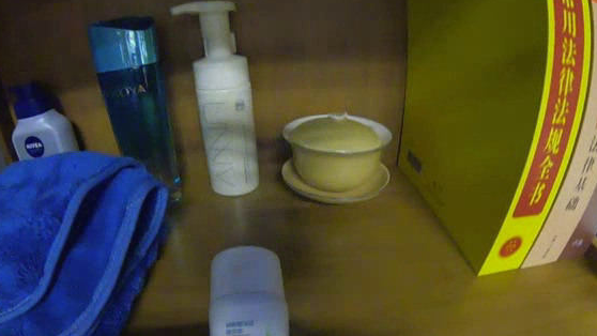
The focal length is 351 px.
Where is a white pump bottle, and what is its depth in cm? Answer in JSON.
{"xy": [225, 104], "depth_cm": 26.5}
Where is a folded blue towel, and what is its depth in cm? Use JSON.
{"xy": [39, 271], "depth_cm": 15.1}
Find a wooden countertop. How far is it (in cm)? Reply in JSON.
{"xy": [413, 319], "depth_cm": 18.0}
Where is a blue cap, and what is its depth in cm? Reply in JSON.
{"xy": [30, 99], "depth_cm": 25.8}
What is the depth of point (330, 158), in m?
0.251
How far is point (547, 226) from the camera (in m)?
0.175
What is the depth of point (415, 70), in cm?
24.2
